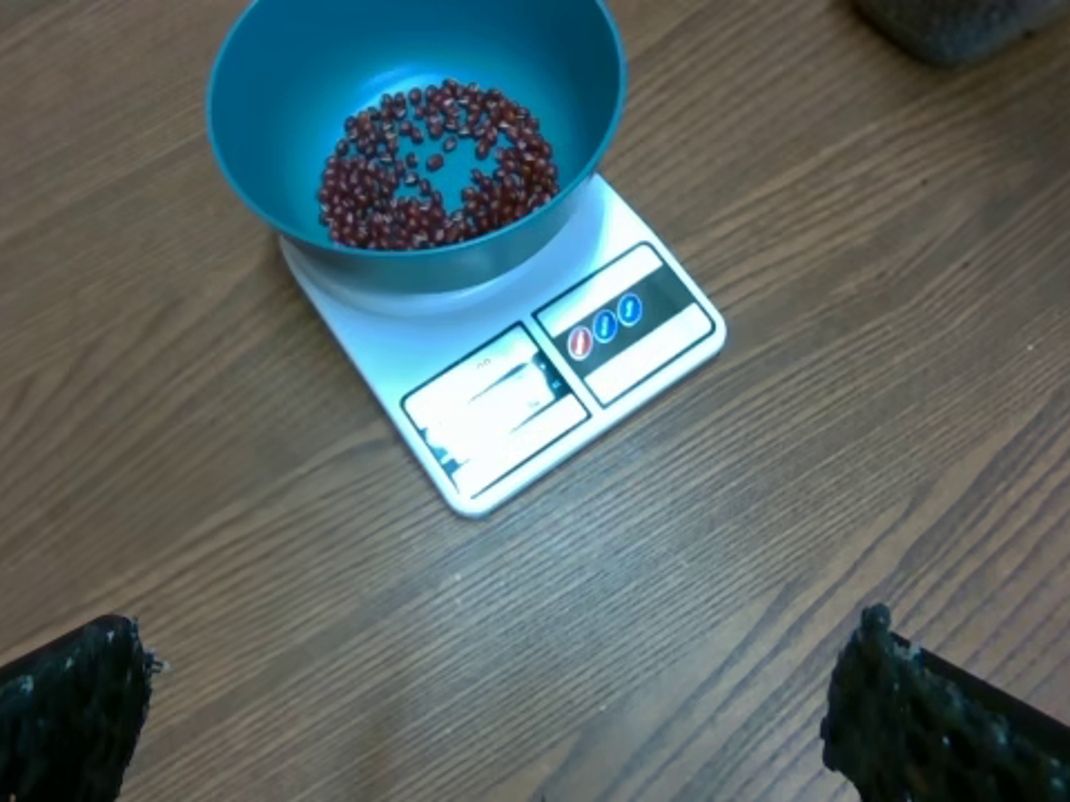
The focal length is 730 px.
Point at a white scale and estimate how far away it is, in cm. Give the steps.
Location: (509, 366)
Edge pixels: (371, 386), (632, 211)
Size in the image = sqrt((632 - 371)^2 + (386 - 211)^2) = 314 px
Actual size ≈ 15.0 cm
Depth = focal length * actual size / size in the image = 730 * 15.0 / 314 = 34.9 cm
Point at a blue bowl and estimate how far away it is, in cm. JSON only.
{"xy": [315, 54], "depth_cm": 33.5}
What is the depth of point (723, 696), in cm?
29.3
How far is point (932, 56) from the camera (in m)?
0.387
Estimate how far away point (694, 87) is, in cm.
40.4
